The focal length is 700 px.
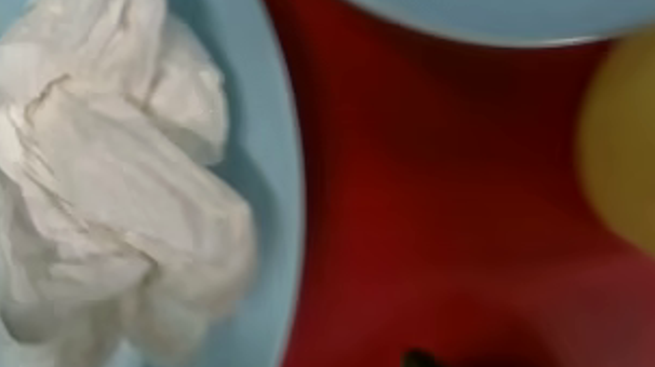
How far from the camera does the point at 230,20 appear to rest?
0.390 ft

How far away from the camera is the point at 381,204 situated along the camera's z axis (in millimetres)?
155

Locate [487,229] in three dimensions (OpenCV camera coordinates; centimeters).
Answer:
(3.4, 1.0, 16.6)

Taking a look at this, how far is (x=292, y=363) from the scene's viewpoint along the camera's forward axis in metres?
0.16

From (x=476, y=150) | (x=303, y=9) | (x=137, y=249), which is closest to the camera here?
(x=137, y=249)

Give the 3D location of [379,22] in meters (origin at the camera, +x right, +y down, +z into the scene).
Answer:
(0.010, -0.033, 0.146)

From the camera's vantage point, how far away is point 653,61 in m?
0.15

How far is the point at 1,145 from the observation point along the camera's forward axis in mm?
103

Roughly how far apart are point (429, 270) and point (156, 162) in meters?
0.08

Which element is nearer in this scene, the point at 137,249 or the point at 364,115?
the point at 137,249

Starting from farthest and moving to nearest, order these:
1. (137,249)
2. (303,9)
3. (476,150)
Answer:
(476,150), (303,9), (137,249)

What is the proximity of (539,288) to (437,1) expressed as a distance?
0.07 metres

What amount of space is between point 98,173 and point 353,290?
70 millimetres

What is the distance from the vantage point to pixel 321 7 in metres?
0.14

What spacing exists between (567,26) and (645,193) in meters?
0.05

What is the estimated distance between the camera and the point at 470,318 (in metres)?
0.17

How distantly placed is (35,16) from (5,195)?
0.095 ft

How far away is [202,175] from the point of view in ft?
0.37

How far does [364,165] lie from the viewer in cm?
15.2

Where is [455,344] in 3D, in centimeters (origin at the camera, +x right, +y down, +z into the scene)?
(2.8, 3.6, 17.0)

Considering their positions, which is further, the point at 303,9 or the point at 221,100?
the point at 303,9

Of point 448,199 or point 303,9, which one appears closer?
point 303,9
